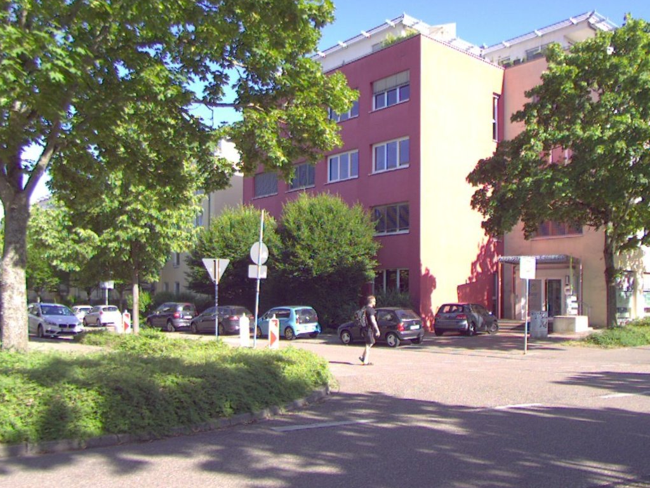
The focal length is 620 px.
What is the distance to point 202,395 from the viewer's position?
770 cm

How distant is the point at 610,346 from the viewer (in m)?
20.5

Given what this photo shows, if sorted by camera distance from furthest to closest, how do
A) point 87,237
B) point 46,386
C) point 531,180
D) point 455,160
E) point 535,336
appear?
point 455,160, point 535,336, point 531,180, point 87,237, point 46,386

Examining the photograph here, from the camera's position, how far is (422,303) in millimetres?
32877

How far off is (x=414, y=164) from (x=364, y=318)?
18.1 metres

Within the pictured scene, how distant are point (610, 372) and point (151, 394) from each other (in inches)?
413

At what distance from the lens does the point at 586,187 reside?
21395 millimetres

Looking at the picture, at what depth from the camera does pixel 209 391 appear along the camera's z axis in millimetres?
7771

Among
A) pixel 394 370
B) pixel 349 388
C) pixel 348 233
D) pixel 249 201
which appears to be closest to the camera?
pixel 349 388

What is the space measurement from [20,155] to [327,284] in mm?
23923

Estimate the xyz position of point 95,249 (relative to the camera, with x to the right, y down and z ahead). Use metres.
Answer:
(-7.67, 0.16, 20.48)

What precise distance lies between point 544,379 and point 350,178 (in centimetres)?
2534

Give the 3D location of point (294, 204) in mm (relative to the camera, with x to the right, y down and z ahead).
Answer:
(-1607, -2003, 33023)

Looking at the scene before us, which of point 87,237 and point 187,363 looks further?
point 87,237

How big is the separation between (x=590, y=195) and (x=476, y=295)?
40.4 feet

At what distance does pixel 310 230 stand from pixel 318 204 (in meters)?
1.95

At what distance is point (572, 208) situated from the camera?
78.8ft

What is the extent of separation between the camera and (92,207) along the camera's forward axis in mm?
21692

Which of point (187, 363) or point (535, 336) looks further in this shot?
point (535, 336)

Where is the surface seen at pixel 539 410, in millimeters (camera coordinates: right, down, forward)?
(2935, 2204, 8643)

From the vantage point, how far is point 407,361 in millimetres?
16132

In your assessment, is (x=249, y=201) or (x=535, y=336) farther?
(x=249, y=201)

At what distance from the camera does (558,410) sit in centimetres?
864
